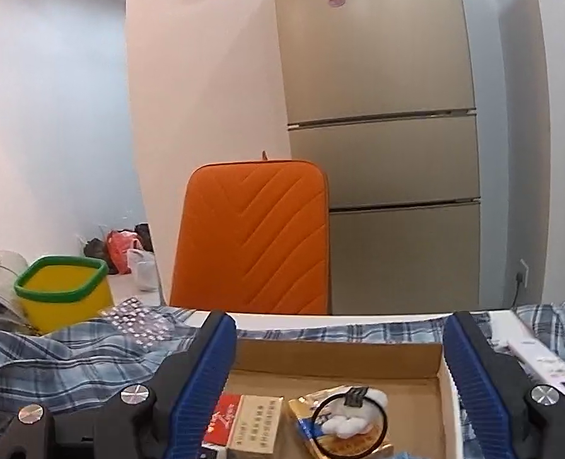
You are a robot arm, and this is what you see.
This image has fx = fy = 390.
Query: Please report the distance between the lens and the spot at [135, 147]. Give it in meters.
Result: Estimated at 1.807 meters.
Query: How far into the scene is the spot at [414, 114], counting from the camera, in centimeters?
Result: Looks like 95.3 centimeters.
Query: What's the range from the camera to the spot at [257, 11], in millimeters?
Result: It's 1459 millimeters away.
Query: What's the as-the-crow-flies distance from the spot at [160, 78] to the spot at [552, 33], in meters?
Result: Close to 1.609 meters.
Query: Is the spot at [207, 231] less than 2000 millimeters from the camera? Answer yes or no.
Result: Yes
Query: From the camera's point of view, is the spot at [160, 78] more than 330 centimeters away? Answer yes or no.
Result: No
